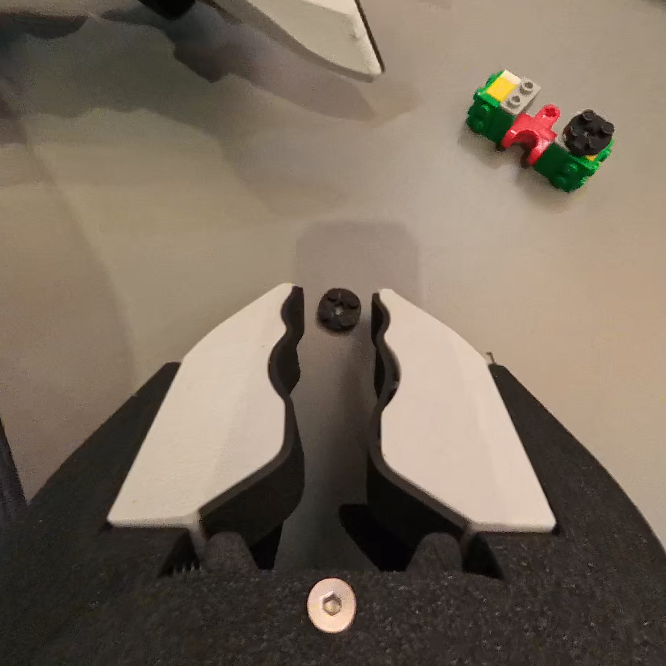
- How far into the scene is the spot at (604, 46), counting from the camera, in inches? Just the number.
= 6.9
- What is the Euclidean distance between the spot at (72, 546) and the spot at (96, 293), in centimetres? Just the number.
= 12.4
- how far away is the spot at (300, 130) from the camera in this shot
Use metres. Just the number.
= 0.173
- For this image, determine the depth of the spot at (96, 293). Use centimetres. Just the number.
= 16.1
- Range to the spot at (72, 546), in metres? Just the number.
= 0.060
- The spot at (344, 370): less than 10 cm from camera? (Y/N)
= N.
